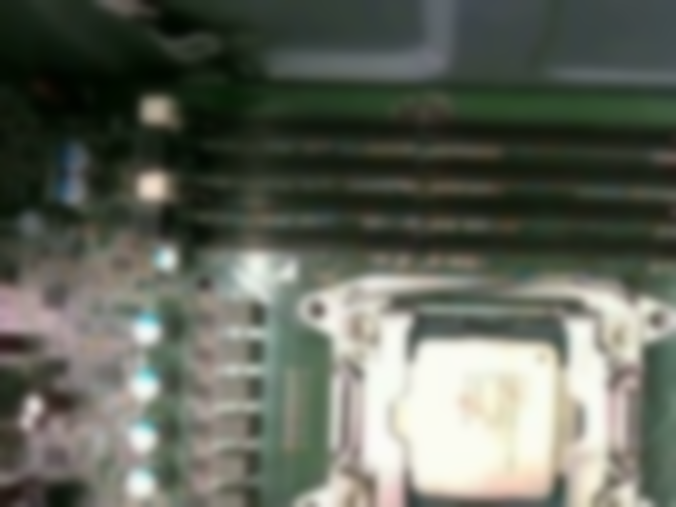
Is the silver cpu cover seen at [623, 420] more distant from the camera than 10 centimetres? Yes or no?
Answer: Yes.
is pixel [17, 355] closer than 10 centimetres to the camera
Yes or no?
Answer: No.
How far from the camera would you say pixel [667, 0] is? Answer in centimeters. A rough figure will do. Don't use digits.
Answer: Fifteen centimetres.
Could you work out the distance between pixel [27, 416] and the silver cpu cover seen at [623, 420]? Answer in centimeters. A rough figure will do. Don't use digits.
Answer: Sixteen centimetres.
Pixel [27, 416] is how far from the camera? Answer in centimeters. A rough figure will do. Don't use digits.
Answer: Twenty centimetres.
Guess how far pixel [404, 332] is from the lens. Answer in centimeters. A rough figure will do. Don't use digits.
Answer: Nineteen centimetres.
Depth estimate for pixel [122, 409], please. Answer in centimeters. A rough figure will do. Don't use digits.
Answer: Twenty centimetres.
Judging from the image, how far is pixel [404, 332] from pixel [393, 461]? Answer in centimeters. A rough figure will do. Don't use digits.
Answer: Three centimetres.
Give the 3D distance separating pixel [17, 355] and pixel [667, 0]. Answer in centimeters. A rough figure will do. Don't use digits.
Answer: Nineteen centimetres.
